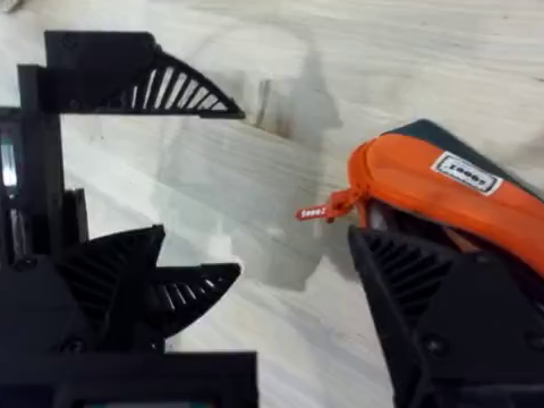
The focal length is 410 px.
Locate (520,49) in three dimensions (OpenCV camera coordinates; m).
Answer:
(0.162, -0.101, 0.277)

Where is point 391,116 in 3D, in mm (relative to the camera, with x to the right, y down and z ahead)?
(91, -67, 321)

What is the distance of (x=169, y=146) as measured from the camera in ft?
1.449

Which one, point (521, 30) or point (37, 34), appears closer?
point (521, 30)

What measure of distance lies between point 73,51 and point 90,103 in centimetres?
2.6

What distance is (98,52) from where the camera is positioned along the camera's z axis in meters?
0.199

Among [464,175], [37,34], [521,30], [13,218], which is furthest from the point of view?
[37,34]

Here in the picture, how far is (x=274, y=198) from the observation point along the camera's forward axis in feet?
1.242

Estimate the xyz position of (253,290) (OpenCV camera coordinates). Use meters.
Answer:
(-0.018, 0.083, 0.397)

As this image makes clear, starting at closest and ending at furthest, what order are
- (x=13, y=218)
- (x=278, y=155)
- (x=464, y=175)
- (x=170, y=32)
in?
(x=13, y=218) → (x=464, y=175) → (x=278, y=155) → (x=170, y=32)

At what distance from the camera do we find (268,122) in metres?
0.377

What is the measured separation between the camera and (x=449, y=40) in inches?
11.73

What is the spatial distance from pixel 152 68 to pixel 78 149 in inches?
14.37

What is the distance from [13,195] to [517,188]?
27.3cm

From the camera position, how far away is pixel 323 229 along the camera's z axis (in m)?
0.356

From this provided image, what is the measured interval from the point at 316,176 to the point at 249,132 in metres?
0.080

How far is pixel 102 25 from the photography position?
0.486m

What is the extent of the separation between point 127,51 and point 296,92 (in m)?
0.186

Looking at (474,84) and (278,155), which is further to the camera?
(278,155)

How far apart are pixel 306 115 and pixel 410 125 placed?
0.093 meters

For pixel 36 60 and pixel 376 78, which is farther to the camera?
pixel 36 60

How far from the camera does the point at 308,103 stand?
1.166 ft

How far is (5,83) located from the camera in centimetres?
60.5
